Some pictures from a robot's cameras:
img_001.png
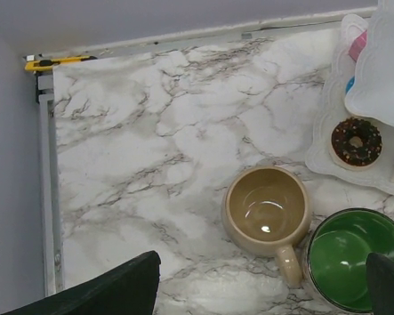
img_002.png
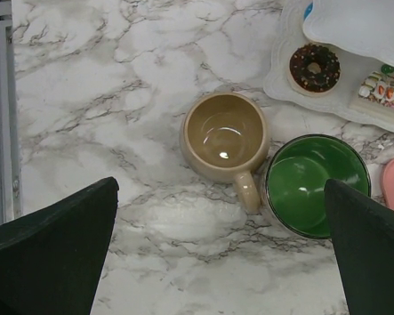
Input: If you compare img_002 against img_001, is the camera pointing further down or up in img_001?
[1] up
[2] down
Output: [1] up
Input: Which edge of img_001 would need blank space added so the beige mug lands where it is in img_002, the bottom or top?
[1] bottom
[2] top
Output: [1] bottom
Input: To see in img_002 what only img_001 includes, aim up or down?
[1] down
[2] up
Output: [2] up
